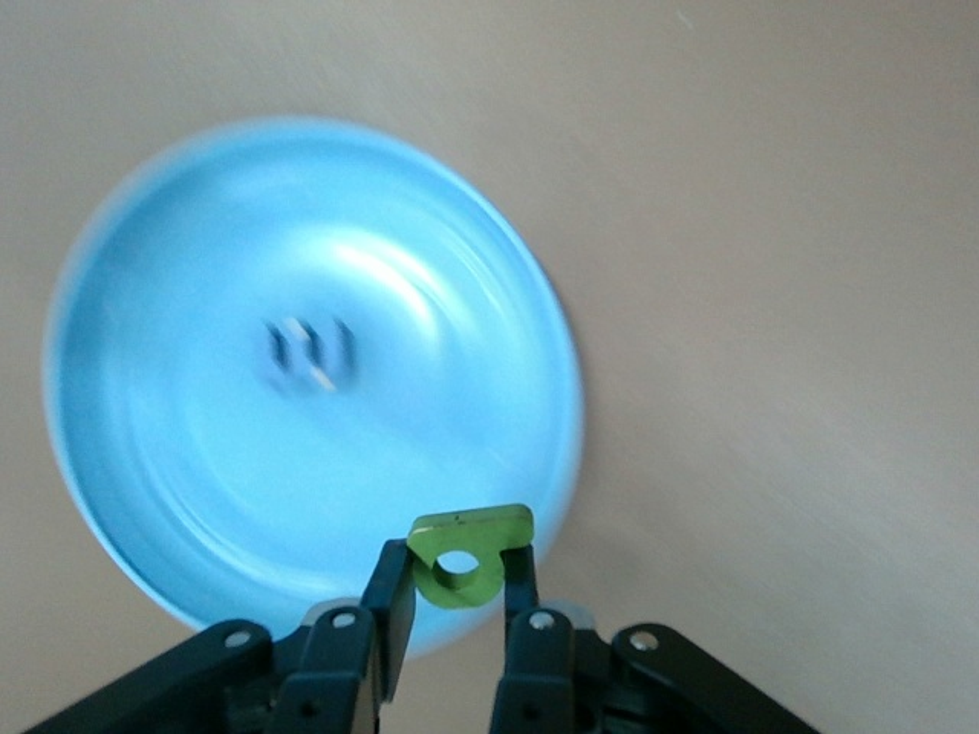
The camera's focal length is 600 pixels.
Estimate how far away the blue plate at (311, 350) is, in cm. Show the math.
Real size ~ 19.4 cm
Edge pixels: (54, 445), (549, 287)
Size in the image = sqrt((549 - 54)**2 + (445 - 287)**2) = 520 px
Depth = focal length * real size / size in the image = 600 * 19.4 / 520 = 22.4 cm
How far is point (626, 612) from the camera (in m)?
0.240
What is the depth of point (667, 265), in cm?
22.3
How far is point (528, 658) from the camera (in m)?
0.104
